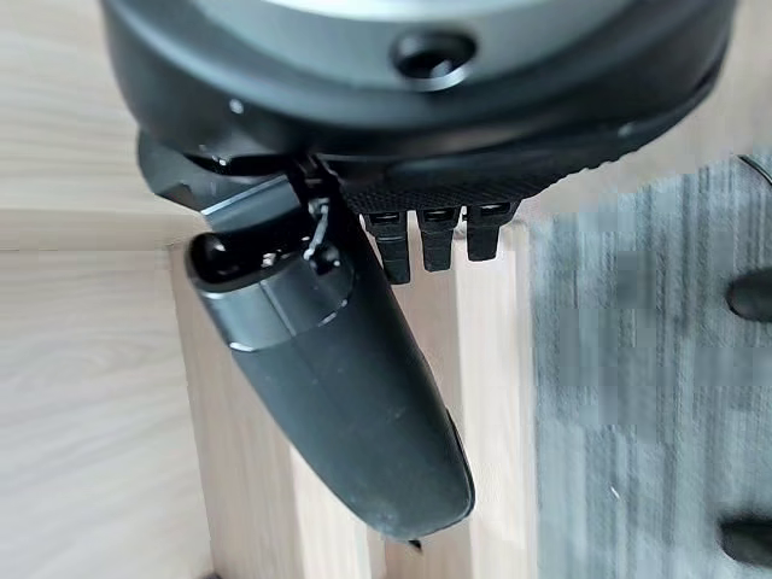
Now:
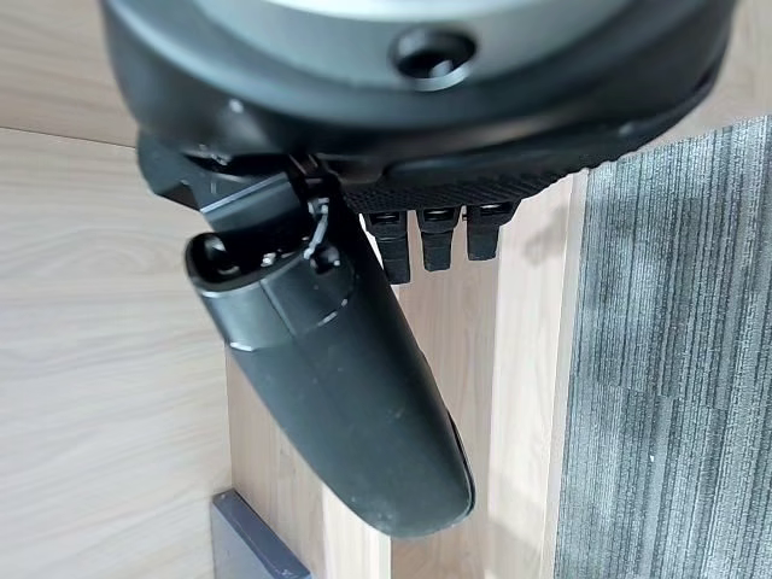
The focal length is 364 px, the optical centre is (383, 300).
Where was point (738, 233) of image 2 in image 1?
[668, 285]
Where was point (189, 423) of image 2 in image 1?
[164, 515]
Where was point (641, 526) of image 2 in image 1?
[612, 556]
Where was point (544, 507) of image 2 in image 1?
[522, 547]
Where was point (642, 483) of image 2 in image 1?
[609, 516]
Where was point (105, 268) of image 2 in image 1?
[67, 376]
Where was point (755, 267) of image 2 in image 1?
[685, 315]
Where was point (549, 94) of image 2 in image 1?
on the gripper
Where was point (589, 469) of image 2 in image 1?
[561, 506]
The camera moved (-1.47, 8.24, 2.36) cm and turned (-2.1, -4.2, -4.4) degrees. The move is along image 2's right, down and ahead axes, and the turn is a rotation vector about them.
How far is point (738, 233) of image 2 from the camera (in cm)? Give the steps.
Same point in image 1: (668, 285)
Lens distortion: small
With the camera's turn undone = (668, 285) rotated by (2.1, 4.2, 4.4) degrees = (715, 295)
Shift in y = 295 − 233 = 62 px
Pixels from centre = 295 − 300 = -5 px
Depth = (focal length × move down − pixels from centre × move ahead) ÷ shift = (364 × 8.24 − (-5) × 2.36) ÷ 62 = (2999.36 − (-11.8)) ÷ 62 = 3011.16 ÷ 62 = 48.6 cm
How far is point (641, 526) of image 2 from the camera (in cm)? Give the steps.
Same point in image 1: (612, 556)
Lens distortion: small
With the camera's turn undone = (612, 556) rotated by (2.1, 4.2, 4.4) degrees = (624, 566)
Shift in y = 566 − 526 = 40 px
Pixels from centre = 566 − 300 = 266 px
Depth = (focal length × move down − pixels from centre × move ahead) ÷ shift = (364 × 8.24 − 266 × 2.36) ÷ 40 = (2999.36 − 627.76) ÷ 40 = 2371.6 ÷ 40 = 59.3 cm
